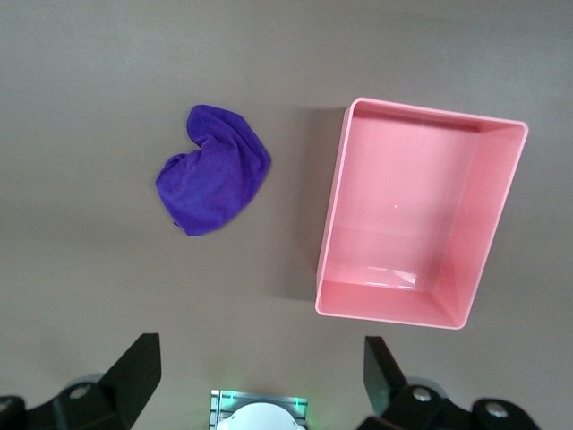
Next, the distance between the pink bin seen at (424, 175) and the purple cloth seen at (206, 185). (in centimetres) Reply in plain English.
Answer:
The distance of the pink bin seen at (424, 175) from the purple cloth seen at (206, 185) is about 35.6 cm.
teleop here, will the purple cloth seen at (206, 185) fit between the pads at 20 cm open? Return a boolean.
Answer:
True
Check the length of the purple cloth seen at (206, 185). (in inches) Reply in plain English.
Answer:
The object referred to as the purple cloth seen at (206, 185) is roughly 8.2 in long.
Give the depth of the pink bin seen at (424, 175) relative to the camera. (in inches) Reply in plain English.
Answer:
Seen from the camera, the pink bin seen at (424, 175) lies at a depth of 22.5 in.
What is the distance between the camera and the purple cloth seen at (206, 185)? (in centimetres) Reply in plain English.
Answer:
The estimated depth of the purple cloth seen at (206, 185) from the camera is 54.5 cm.
